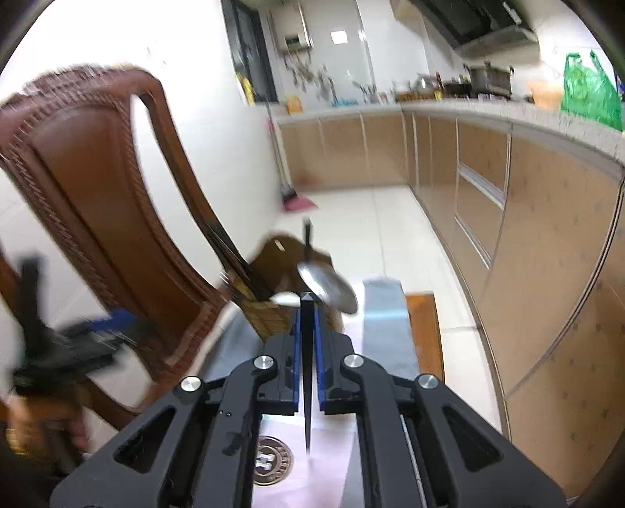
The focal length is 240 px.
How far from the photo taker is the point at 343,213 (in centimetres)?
183.0

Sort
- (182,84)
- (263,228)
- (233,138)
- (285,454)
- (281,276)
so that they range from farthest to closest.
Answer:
(263,228) > (233,138) > (182,84) > (281,276) > (285,454)

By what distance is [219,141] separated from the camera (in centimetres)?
115.3

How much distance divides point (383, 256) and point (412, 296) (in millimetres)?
875

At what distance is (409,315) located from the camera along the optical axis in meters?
0.396

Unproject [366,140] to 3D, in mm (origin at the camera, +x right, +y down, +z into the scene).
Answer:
(510, -1033, 1945)

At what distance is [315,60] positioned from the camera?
6.130 ft

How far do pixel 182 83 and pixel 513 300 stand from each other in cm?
152.8

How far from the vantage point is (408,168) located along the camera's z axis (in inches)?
76.76

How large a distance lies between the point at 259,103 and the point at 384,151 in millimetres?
1167

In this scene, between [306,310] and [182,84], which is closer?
[306,310]

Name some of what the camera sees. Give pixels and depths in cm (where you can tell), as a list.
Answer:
- thin black chopstick (308, 375)
- holder (270, 313): 33.5 cm
- spoon (328, 289)

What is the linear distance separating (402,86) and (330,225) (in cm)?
146.4

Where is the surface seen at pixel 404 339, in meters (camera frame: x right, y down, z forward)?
(0.154, 0.136, 0.351)

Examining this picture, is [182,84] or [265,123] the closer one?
[182,84]

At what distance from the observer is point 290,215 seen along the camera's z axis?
200.1 centimetres

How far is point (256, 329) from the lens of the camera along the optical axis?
0.372m

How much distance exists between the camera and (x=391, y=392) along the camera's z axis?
0.206ft
